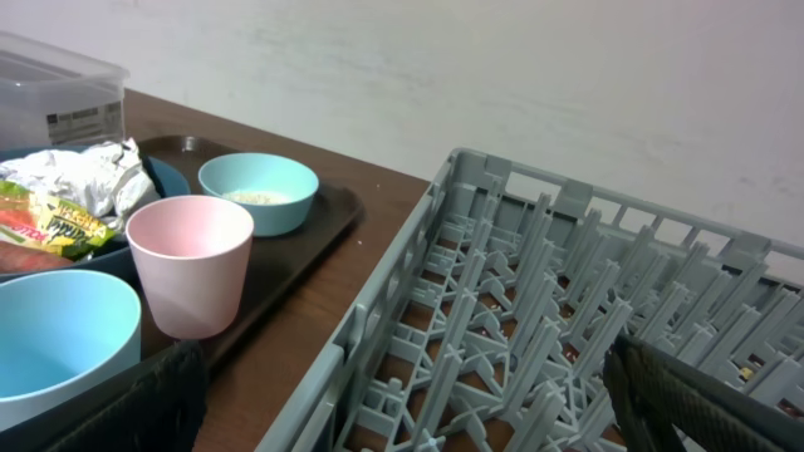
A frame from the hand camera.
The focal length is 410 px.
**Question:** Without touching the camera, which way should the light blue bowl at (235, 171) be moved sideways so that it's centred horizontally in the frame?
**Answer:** right

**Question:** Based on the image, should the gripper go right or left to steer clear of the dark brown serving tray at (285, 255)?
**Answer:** right

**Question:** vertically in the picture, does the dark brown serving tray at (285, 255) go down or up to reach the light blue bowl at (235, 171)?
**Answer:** up

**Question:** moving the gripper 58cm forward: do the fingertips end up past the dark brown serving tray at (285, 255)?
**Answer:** yes

